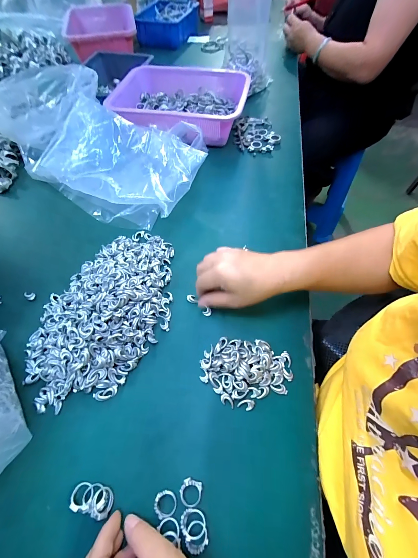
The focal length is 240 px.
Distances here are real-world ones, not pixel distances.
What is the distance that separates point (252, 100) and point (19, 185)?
616 mm

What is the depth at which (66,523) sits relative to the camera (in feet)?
0.792

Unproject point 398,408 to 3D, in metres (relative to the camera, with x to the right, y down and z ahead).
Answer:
(0.136, 0.093, 0.171)

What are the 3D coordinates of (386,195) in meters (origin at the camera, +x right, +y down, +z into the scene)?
(1.090, -0.515, 1.471)

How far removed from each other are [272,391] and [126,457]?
0.605 ft

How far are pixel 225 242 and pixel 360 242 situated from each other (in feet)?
0.685

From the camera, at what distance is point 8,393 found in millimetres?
273

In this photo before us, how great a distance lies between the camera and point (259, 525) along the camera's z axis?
240mm

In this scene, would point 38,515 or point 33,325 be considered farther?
point 33,325

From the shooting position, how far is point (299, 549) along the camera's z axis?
0.760 ft

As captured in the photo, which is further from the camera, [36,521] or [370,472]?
[36,521]

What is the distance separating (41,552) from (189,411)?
18.1 centimetres

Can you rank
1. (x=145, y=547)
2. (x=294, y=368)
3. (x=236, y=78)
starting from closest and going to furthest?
(x=145, y=547)
(x=294, y=368)
(x=236, y=78)

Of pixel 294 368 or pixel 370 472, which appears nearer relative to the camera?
pixel 370 472

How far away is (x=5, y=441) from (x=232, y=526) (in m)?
0.246

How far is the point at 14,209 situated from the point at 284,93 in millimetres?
752

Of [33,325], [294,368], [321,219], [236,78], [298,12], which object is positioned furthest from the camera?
[321,219]

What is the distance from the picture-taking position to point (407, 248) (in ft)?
0.839

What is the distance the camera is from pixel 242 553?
0.229 meters

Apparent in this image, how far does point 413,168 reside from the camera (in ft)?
4.902

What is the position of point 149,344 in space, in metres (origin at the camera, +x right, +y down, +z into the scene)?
(-0.082, 0.091, 0.330)

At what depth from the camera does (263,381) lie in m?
0.300

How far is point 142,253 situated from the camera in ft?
1.295
